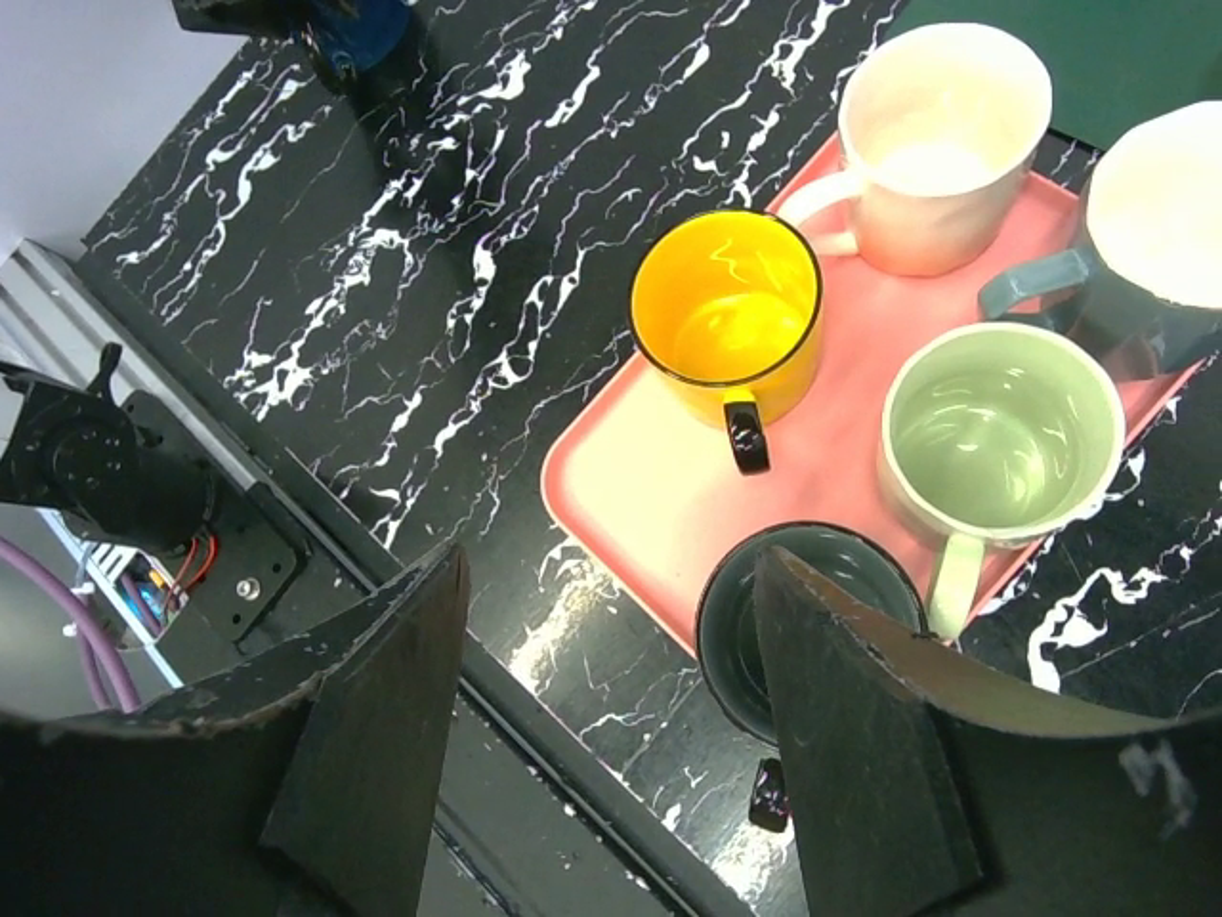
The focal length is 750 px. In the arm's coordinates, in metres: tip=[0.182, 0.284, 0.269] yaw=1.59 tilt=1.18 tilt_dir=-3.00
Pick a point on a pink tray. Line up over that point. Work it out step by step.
Pink tray: pixel (642, 482)
Where the gripper would land: (736, 630)
Gap right in the picture ~ -0.058 m
Gap up in the picture ~ 0.087 m
Picture right, in the arm's axes = (cos(yaw), sin(yaw)) = (cos(1.59), sin(1.59)) = (-0.019, 1.000)
Picture up, in the arm's axes = (-sin(yaw), cos(yaw)) = (-1.000, -0.019)
Move = gap right * picture right + gap up * picture up = -0.058 * (-0.019, 1.000) + 0.087 * (-1.000, -0.019) = (-0.086, -0.060) m
Target = tip + move = (0.182, 0.284) + (-0.086, -0.060) = (0.096, 0.224) m
Length of the move = sqrt((-0.086)**2 + (-0.060)**2) = 0.105 m
Lined up before moving (within 0.02 m)? 0.105 >= 0.02, so no
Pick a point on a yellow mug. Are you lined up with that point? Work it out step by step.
Yellow mug: pixel (728, 291)
Where the gripper would land: (736, 630)
Gap right in the picture ~ -0.001 m
Gap up in the picture ~ 0.185 m
Picture right, in the arm's axes = (cos(yaw), sin(yaw)) = (cos(1.59), sin(1.59)) = (-0.019, 1.000)
Picture up, in the arm's axes = (-sin(yaw), cos(yaw)) = (-1.000, -0.019)
Move = gap right * picture right + gap up * picture up = -0.001 * (-0.019, 1.000) + 0.185 * (-1.000, -0.019) = (-0.185, -0.005) m
Target = tip + move = (0.182, 0.284) + (-0.185, -0.005) = (-0.003, 0.279) m
Length of the move = sqrt((-0.185)**2 + (-0.005)**2) = 0.185 m
Lined up (within 0.02 m)? 0.185 >= 0.02, so no
